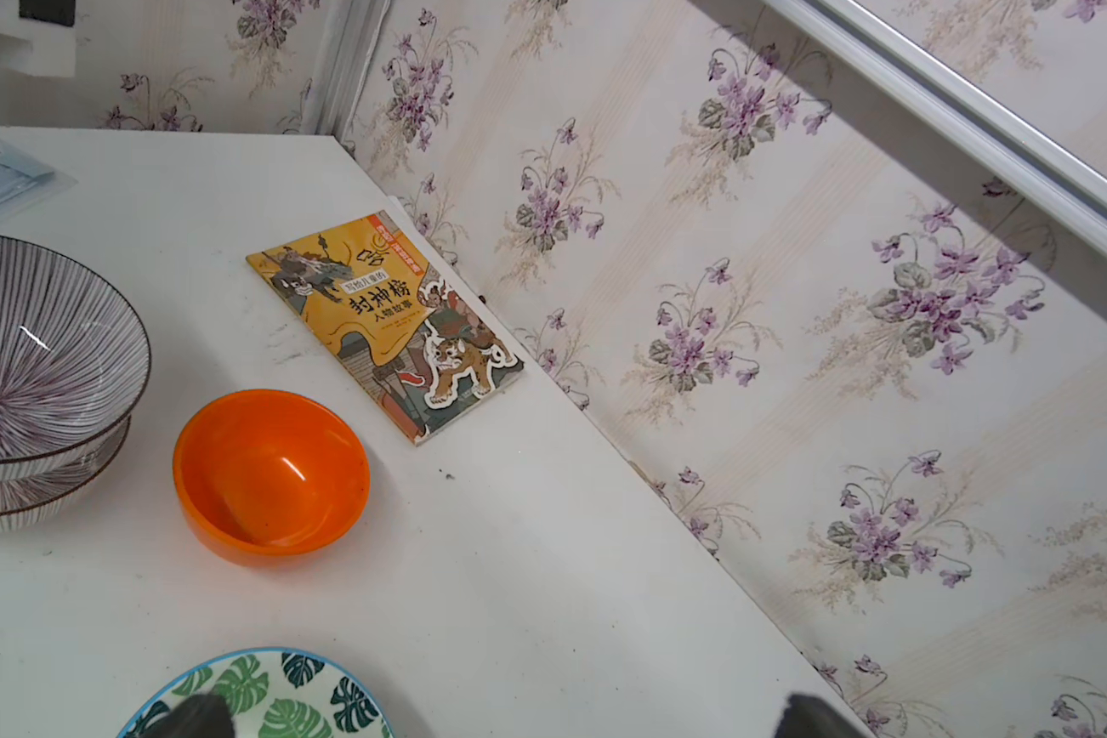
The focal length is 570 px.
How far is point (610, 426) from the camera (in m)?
0.65
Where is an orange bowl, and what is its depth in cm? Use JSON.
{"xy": [274, 479], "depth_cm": 38.4}
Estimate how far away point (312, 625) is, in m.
0.35
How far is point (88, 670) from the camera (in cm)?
28.5
